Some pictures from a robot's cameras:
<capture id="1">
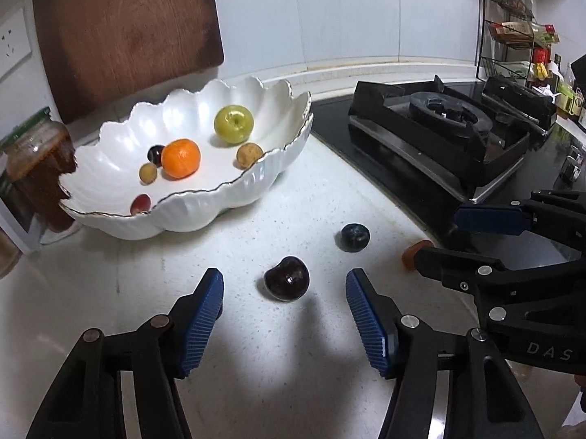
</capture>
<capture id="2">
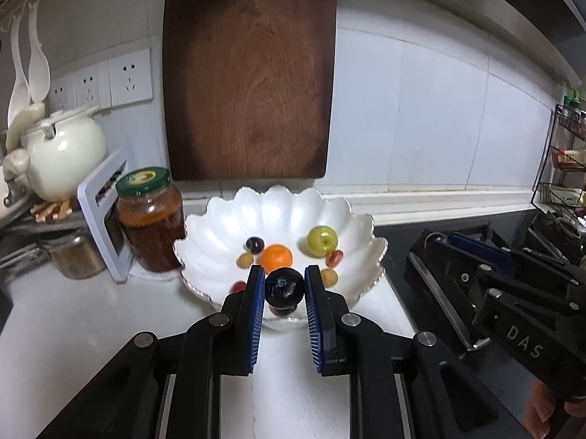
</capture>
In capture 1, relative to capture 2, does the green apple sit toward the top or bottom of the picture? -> top
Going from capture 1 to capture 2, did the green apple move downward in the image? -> yes
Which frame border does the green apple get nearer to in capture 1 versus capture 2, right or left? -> left
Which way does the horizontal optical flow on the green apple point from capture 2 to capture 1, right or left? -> left
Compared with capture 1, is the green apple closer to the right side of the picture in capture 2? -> yes
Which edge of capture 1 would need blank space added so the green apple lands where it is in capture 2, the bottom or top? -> top
